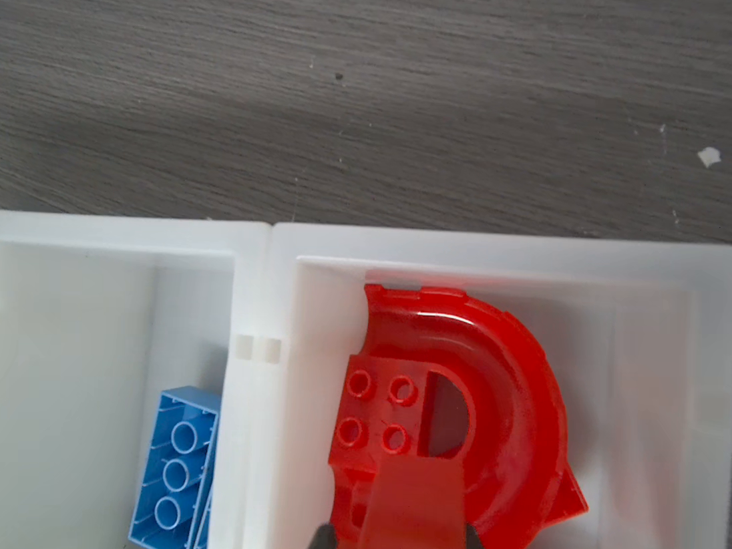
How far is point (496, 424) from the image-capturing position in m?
0.153

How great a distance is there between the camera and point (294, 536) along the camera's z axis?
13.5cm

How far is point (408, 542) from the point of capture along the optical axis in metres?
0.077

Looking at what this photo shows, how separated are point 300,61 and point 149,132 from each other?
9.3cm

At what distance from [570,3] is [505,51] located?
0.032 meters

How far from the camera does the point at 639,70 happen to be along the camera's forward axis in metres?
0.179

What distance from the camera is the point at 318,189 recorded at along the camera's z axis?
0.221 metres

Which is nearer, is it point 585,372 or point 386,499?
point 386,499

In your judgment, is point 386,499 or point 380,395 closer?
point 386,499

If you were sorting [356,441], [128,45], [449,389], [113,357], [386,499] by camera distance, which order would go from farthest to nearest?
[128,45], [113,357], [449,389], [356,441], [386,499]

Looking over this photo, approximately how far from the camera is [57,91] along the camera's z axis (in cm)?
28.3

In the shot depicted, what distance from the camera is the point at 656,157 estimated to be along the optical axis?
173mm

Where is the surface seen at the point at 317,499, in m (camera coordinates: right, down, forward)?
(-0.016, 0.070, 0.148)

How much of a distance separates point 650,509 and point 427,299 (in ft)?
0.310

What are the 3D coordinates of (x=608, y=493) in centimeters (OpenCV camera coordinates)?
(9.1, 7.7, 16.0)

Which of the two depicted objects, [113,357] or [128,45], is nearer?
[113,357]

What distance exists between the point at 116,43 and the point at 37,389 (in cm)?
18.8

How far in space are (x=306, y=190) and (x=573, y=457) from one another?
0.162m

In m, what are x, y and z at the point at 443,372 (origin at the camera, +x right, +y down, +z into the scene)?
(0.028, 0.033, 0.160)

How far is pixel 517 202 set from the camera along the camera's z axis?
0.190 meters

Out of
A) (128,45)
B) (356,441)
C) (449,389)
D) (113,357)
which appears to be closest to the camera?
(356,441)

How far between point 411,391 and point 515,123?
11.8cm

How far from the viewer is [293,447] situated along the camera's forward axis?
132mm
